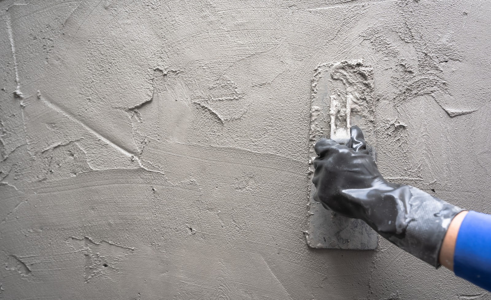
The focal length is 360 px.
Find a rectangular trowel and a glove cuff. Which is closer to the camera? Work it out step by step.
Rectangular trowel: pixel (335, 123), depth ~ 59.5 cm
Glove cuff: pixel (422, 223), depth ~ 45.9 cm
Compare the depths: 45.9 < 59.5
Answer: glove cuff
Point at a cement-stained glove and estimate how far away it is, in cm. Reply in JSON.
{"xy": [379, 198], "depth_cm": 48.9}
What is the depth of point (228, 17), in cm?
63.8
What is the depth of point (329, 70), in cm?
60.5
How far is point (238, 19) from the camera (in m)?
0.64
